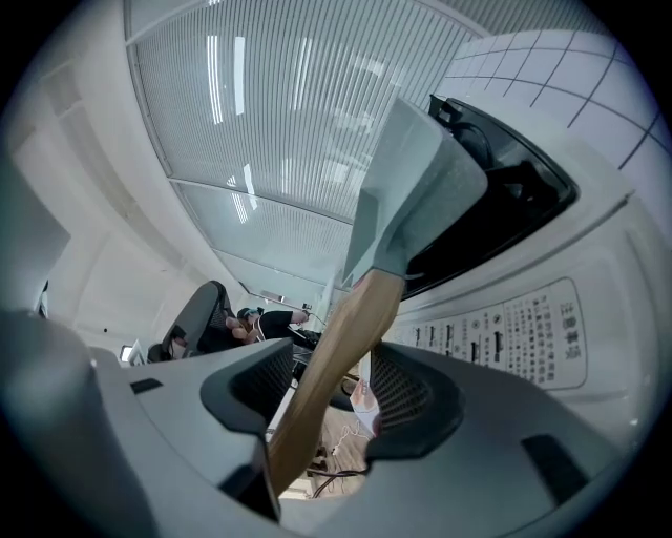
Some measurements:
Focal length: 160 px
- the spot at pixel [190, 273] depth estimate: 274.0 cm
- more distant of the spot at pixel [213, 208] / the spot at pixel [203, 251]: the spot at pixel [203, 251]
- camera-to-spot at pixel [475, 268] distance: 7.4 cm
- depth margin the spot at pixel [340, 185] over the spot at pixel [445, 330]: 70.1 cm
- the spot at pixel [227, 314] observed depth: 18.5 cm
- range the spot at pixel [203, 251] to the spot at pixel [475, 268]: 283.3 cm
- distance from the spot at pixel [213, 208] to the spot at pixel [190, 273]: 269.5 cm
